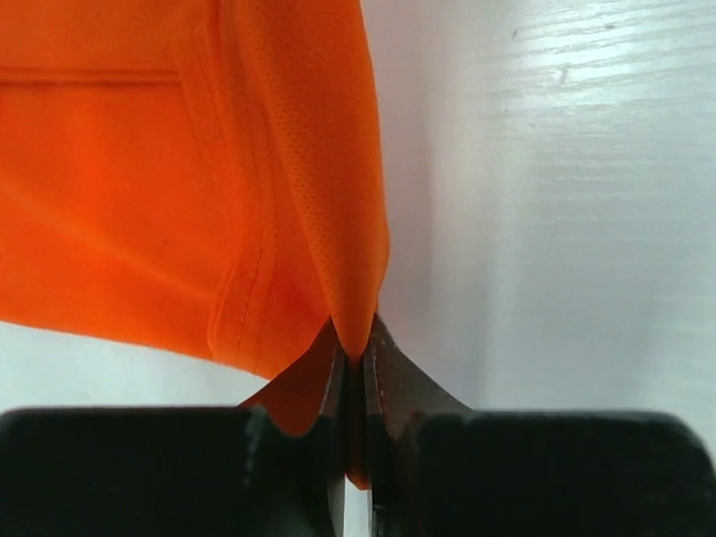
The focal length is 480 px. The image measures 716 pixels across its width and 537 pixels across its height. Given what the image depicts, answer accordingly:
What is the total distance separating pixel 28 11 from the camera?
0.588 feet

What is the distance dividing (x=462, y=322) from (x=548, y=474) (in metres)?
0.122

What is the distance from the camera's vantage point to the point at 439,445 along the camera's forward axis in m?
0.033

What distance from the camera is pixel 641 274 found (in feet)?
0.422

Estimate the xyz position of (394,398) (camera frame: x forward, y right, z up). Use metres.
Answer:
(0.083, 0.006, -0.022)

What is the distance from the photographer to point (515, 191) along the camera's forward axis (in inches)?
5.38

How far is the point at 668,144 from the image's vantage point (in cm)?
12.0

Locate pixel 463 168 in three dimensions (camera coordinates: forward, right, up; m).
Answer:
(0.141, 0.030, 0.029)

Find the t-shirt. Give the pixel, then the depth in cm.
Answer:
[151,173], 18.0 cm

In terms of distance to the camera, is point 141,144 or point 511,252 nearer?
point 511,252

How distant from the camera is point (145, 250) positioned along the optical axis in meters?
0.191

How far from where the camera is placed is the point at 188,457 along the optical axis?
32mm

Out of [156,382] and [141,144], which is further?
[156,382]

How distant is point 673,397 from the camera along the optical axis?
0.132 m

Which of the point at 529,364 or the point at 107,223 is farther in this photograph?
the point at 107,223

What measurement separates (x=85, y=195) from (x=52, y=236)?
0.035 meters

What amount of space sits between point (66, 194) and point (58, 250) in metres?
0.029

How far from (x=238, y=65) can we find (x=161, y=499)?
0.145 m
